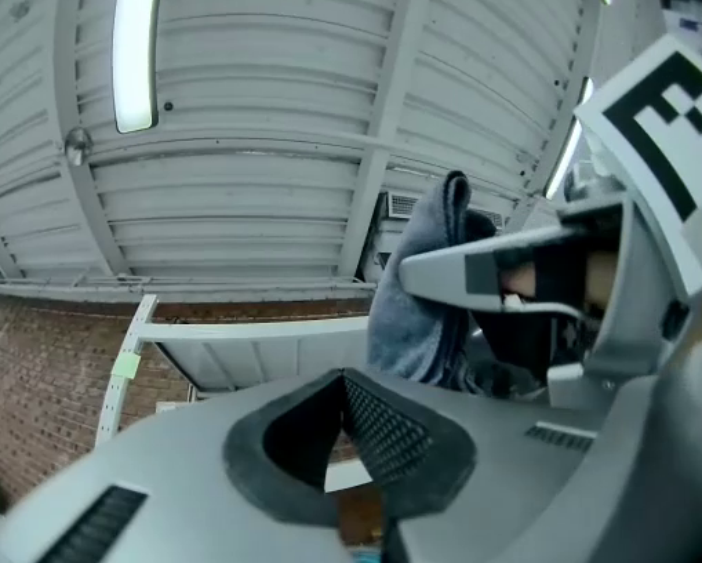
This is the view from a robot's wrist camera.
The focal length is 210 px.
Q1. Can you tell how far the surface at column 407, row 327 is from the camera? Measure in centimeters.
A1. 13.3 cm.

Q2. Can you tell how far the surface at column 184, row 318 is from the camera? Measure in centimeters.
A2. 120.4 cm.

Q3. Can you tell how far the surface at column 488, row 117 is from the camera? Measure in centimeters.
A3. 121.0 cm.

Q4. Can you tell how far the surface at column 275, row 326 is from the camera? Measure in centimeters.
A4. 62.4 cm.

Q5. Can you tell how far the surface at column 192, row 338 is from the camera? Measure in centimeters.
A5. 52.2 cm.

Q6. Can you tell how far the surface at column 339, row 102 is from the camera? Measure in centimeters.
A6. 99.4 cm.

